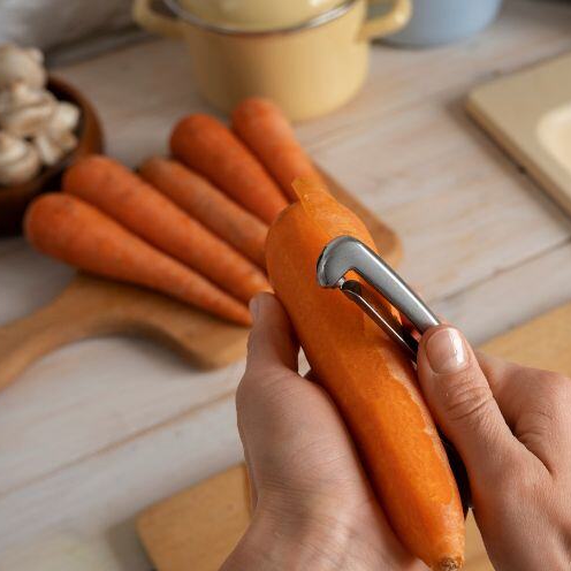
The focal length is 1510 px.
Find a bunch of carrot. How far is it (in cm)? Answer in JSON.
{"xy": [181, 211], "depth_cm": 86.9}
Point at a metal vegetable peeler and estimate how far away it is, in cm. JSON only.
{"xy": [379, 311], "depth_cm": 64.8}
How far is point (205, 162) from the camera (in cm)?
89.2
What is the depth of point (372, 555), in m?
0.64
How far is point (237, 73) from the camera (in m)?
0.92
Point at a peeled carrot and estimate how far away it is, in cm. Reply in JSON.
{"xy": [367, 381], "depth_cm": 64.8}
